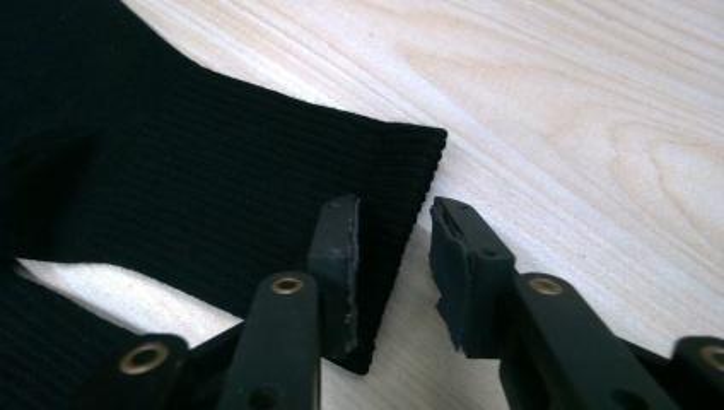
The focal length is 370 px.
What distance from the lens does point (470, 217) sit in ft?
0.278

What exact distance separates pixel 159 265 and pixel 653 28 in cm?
19.2

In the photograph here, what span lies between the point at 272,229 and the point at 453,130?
7.0 centimetres

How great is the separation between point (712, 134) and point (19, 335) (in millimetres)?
211

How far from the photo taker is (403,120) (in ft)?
0.425

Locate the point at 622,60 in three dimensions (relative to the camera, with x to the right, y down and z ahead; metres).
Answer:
(0.094, -0.052, 0.132)

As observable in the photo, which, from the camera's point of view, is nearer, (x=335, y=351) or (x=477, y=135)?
(x=335, y=351)

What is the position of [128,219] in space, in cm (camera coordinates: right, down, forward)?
(-7.6, 0.5, 12.1)

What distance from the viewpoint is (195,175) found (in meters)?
0.126

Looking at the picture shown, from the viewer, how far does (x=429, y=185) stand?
0.106 m

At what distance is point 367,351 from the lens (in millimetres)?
102

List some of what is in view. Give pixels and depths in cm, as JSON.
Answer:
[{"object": "ribbed cuff", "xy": [256, 161], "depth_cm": 11.2}]

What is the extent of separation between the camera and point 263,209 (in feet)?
0.332

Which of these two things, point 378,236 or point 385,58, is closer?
point 378,236

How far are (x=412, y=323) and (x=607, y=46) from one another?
0.122 meters

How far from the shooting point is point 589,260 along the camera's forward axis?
11.1 centimetres

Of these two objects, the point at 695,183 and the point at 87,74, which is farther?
the point at 87,74

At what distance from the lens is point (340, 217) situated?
8.5 cm
